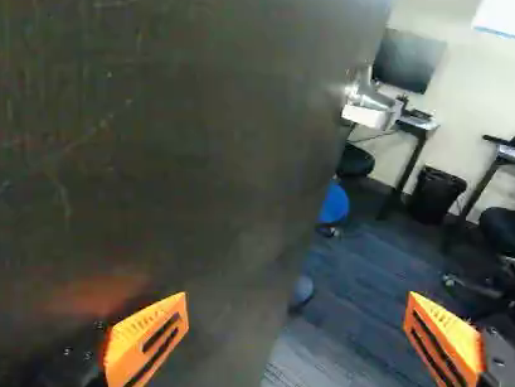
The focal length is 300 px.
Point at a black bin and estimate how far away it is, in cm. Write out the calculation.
Position in the image: (435, 196)
Opposite edges: (426, 223), (445, 171)
Span in pixels = √((445 - 426)² + (223 - 171)²) = 55 px
Physical span ≈ 45.0 cm
Distance = focal length · physical span / span in pixels = 300 · 45.0 / 55 = 245.5 cm
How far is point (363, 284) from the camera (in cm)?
169.1
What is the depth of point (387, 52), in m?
2.387
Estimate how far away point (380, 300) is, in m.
1.619
